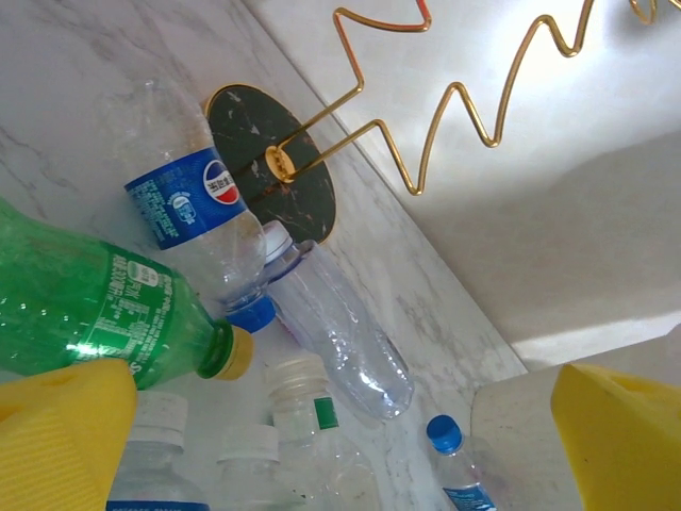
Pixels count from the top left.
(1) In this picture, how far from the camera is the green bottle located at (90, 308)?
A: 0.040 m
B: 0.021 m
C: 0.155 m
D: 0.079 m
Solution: C
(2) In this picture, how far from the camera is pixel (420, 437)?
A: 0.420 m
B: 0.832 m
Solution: A
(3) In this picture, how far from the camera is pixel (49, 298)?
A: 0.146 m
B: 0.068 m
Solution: A
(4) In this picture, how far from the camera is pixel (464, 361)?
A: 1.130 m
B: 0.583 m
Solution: B
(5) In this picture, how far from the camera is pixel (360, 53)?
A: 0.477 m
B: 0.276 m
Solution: A
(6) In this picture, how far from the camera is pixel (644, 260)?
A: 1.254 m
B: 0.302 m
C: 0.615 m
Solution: C
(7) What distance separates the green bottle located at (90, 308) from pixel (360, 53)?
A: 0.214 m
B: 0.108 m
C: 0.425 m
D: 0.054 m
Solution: C
